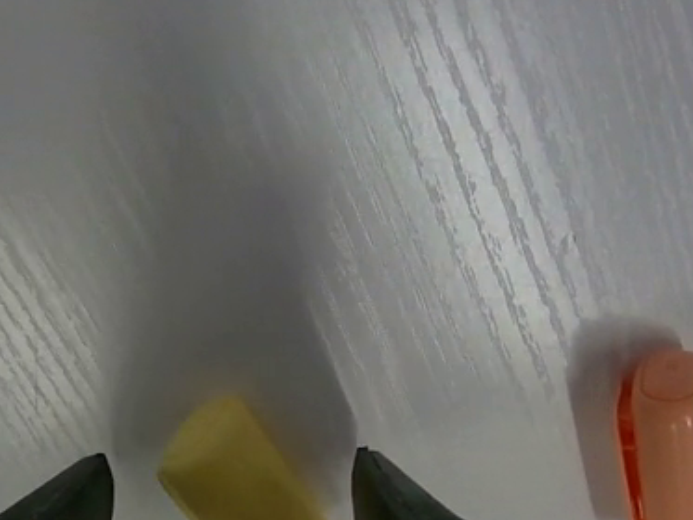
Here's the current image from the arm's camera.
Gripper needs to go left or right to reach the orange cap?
Right
